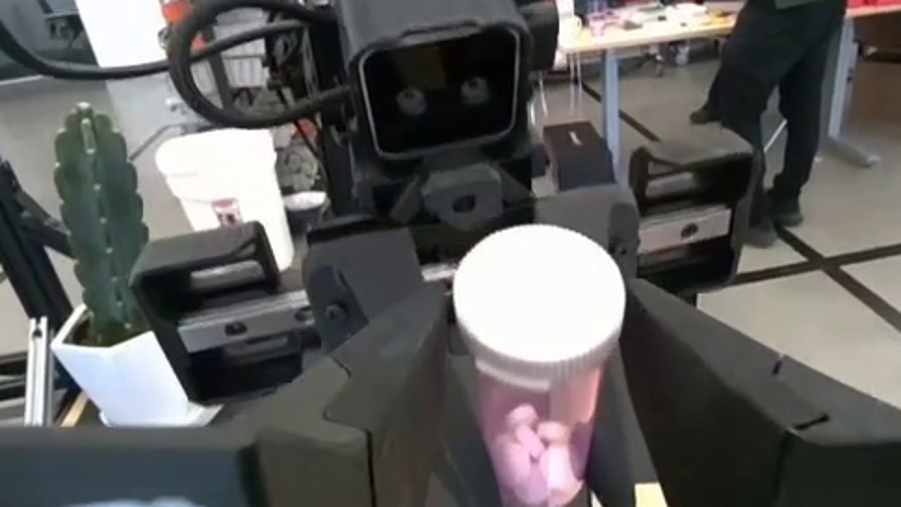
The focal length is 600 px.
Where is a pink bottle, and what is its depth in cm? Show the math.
Location: (537, 279)
Opposite edges: (478, 381), (612, 351)
Span in the image = sqrt((612 - 478)^2 + (381 - 351)^2) = 137 px
Physical span: about 2.3 cm
Distance = focal length * physical span / span in the image = 600 * 2.3 / 137 = 10.1 cm
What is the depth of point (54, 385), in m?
0.703
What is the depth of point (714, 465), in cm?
7.2
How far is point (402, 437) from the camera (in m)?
0.070
